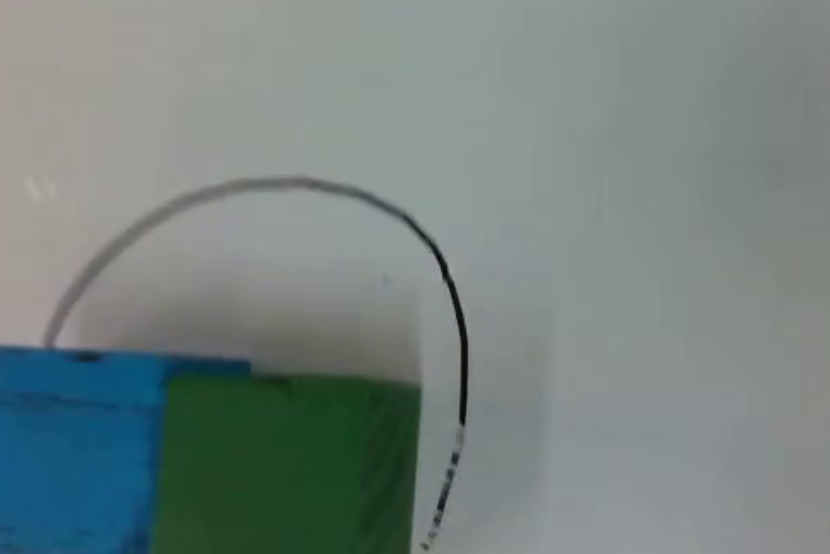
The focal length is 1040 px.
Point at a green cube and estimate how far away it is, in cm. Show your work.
Pixel: (275, 464)
Opposite edges: (161, 465), (415, 465)
Size in pixels = 415 - 161 = 254 px
Actual size ≈ 6.3 cm
Distance from the camera = focal length * actual size / size in pixels = 1040 * 6.3 / 254 = 25.8 cm
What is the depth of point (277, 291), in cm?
29.7
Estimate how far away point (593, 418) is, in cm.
27.6
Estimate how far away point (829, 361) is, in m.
0.27
